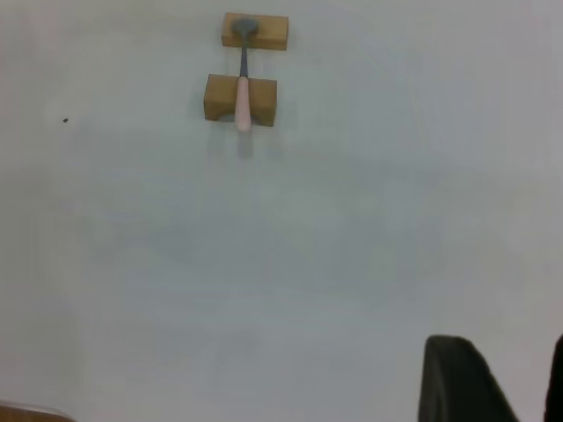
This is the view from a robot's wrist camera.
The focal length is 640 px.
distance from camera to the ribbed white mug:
Not in view.
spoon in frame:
Yep.
